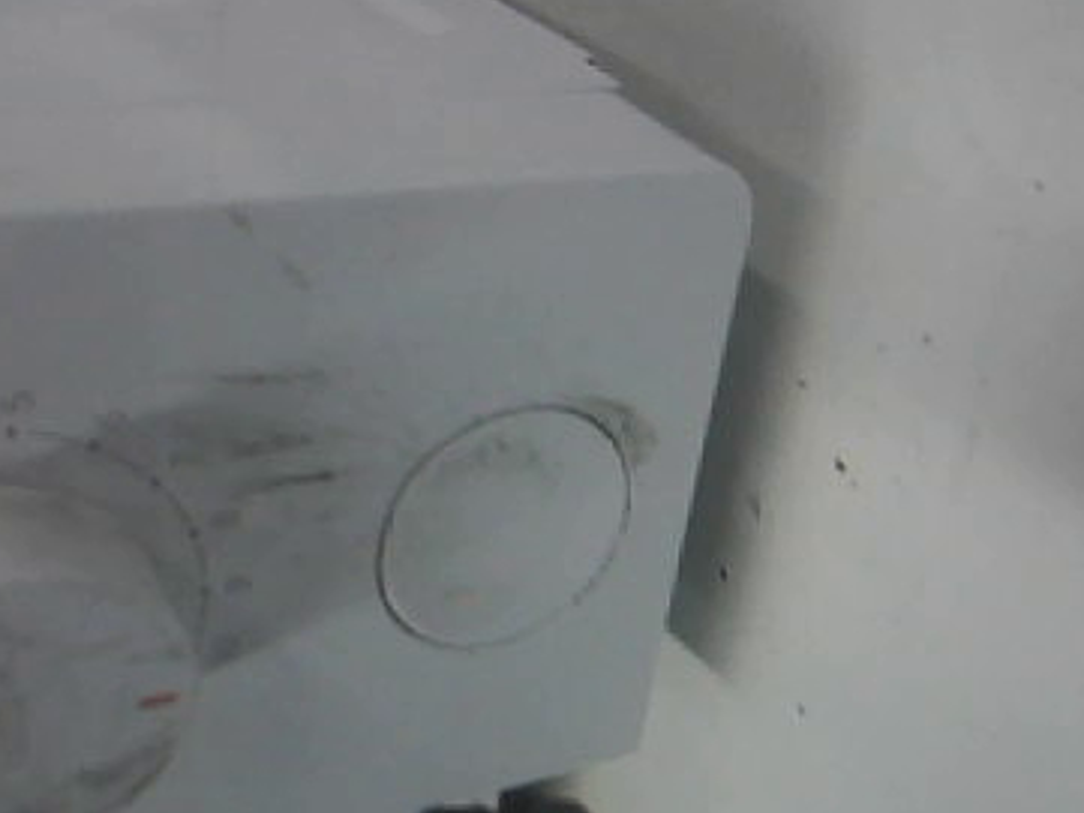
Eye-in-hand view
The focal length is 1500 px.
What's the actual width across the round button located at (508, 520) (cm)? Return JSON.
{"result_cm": 3}
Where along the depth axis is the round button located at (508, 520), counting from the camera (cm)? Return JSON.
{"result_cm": 18}
